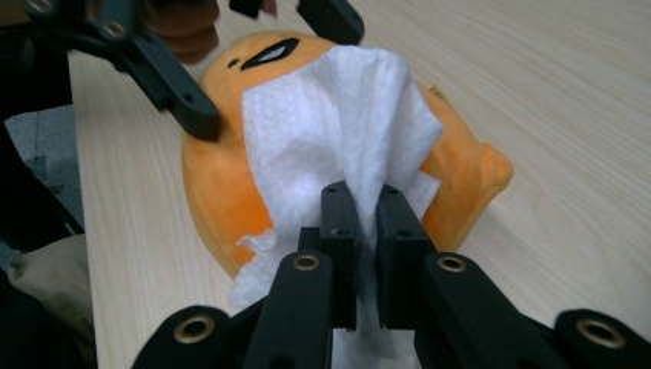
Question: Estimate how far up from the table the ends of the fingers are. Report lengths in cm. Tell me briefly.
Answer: I'd estimate 7.6 cm.

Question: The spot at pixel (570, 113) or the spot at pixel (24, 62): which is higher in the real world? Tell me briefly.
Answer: The spot at pixel (24, 62) is higher.

